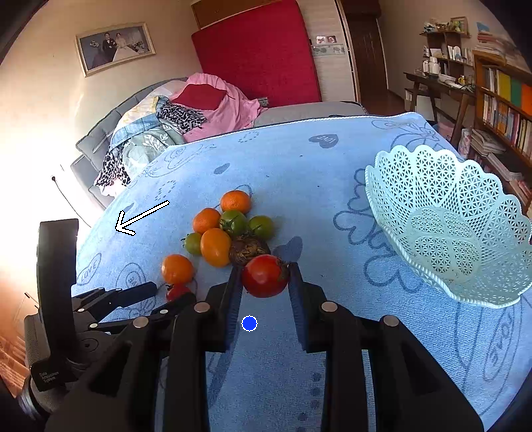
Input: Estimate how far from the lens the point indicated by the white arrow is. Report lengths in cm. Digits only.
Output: 34.1
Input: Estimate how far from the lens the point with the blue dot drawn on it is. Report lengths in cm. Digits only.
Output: 16.8
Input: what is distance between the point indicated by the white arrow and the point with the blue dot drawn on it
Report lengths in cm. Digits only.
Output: 34.4
